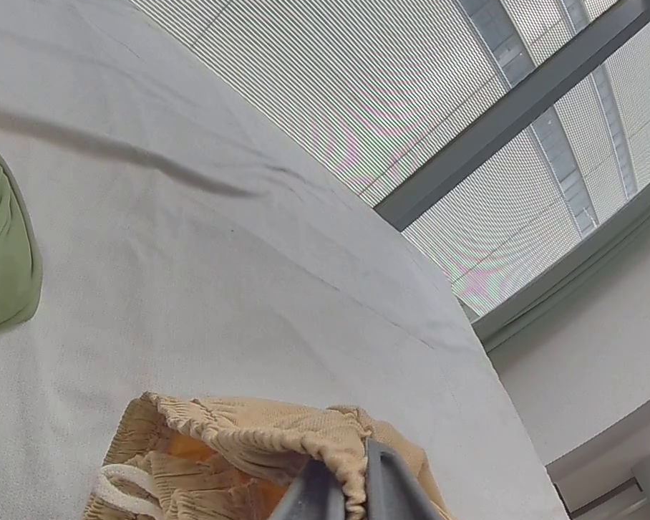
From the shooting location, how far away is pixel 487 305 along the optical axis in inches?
78.32

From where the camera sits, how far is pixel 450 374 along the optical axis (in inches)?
33.08

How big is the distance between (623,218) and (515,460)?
5.175 ft

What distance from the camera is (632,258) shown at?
5.413 ft

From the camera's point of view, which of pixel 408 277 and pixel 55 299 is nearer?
pixel 55 299

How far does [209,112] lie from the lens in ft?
2.457

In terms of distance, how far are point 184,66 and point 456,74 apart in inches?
37.96

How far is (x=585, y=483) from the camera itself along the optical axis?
170.2cm

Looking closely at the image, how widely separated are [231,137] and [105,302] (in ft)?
1.819

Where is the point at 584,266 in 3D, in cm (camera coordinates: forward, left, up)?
(175.8, -142.2, -3.7)

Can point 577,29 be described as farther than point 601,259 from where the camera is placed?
No

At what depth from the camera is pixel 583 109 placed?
132.3cm

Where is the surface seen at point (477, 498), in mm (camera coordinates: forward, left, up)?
(529, -252, -404)

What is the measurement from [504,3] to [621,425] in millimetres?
2037

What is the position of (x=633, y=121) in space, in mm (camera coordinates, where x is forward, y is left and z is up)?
(1402, -1516, 684)

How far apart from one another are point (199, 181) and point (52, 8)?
43.4 centimetres

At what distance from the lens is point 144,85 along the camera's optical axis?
23.20 inches

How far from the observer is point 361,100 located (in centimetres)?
124.7

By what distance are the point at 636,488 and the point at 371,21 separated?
2653mm

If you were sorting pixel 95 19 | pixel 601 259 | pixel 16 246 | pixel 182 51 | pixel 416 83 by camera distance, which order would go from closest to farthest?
pixel 16 246 → pixel 95 19 → pixel 182 51 → pixel 416 83 → pixel 601 259

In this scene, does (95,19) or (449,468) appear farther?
(95,19)

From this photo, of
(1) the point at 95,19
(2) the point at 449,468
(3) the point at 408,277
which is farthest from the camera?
(3) the point at 408,277

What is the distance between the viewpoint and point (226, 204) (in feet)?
1.835
